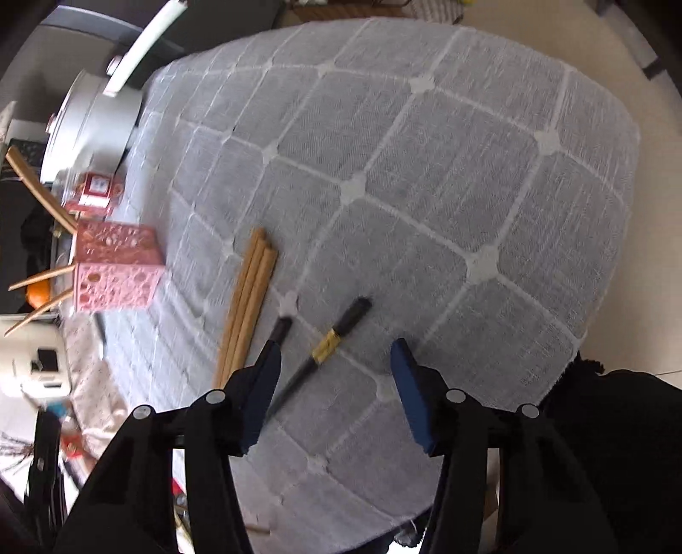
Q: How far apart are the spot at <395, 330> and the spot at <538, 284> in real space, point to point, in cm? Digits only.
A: 7
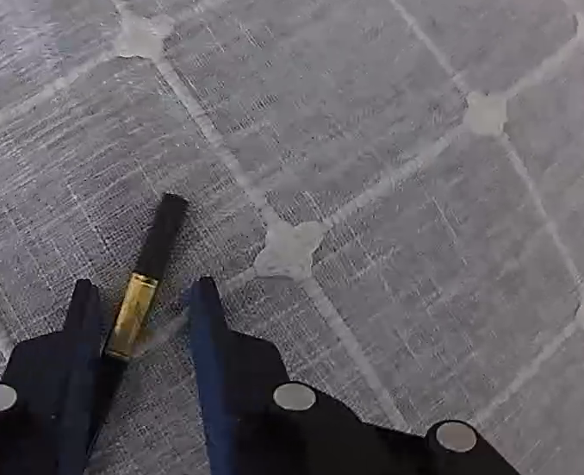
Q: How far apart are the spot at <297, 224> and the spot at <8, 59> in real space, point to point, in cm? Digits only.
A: 9
